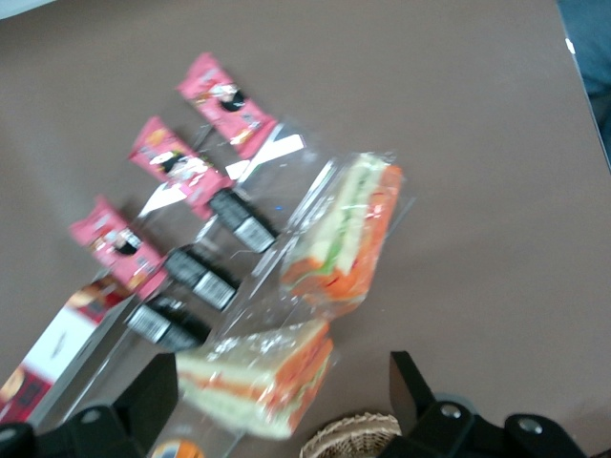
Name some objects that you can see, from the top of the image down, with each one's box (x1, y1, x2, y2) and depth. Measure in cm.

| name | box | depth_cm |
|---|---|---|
| pink snack package | [177, 52, 277, 159] | 41.5 |
| pink snack package | [129, 116, 233, 219] | 41.8 |
| clear plastic tray | [37, 123, 337, 457] | 49.2 |
| wrapped sandwich | [281, 154, 403, 316] | 24.3 |
| black package with barcode | [208, 188, 279, 253] | 34.9 |
| pink snack package | [70, 197, 167, 299] | 42.3 |
| black package with barcode | [164, 244, 240, 310] | 34.9 |
| black package with barcode | [127, 296, 211, 352] | 35.0 |
| wrapped sandwich | [177, 320, 333, 439] | 25.1 |
| wicker basket | [300, 413, 400, 458] | 48.2 |

